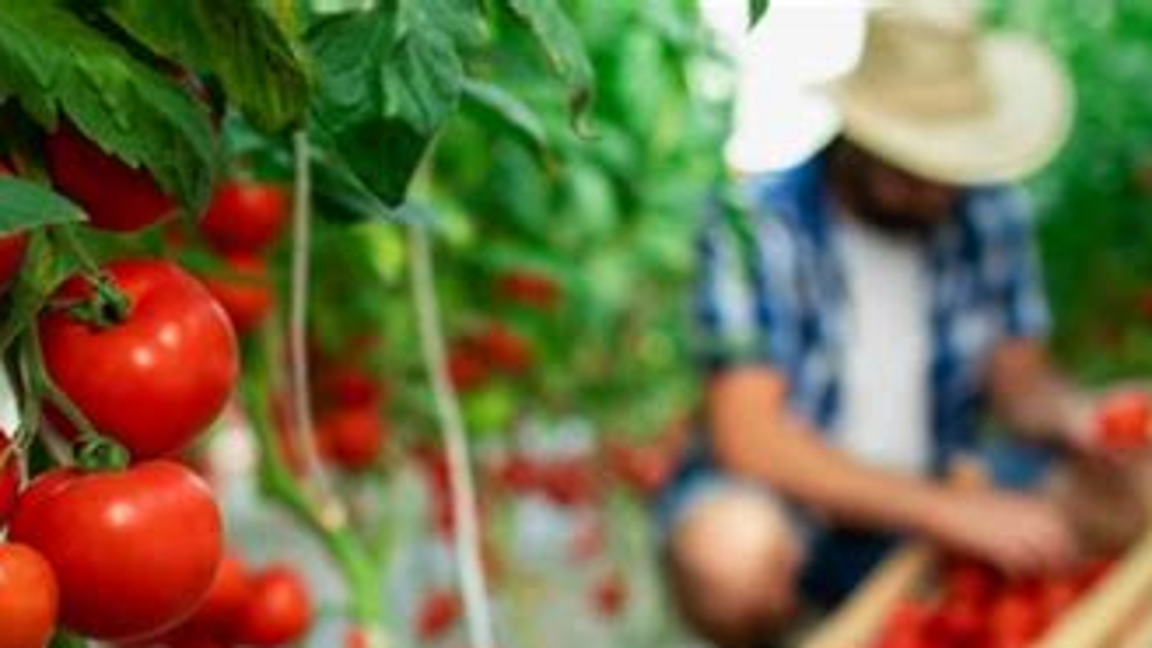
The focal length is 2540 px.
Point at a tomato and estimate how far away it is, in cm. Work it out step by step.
Location: (124, 544)
Opposite edges: (12, 523), (218, 565)
Span in the image = √((218 - 12)² + (565 - 523)²) = 210 px
True span ≈ 7.8 cm
Depth = focal length × true span / span in the image = 2540 × 7.8 / 210 = 94.3 cm
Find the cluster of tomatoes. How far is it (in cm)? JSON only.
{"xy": [110, 422], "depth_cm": 96.8}
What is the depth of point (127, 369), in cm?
96.1
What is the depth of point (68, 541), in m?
0.936
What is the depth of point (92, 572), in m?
0.937
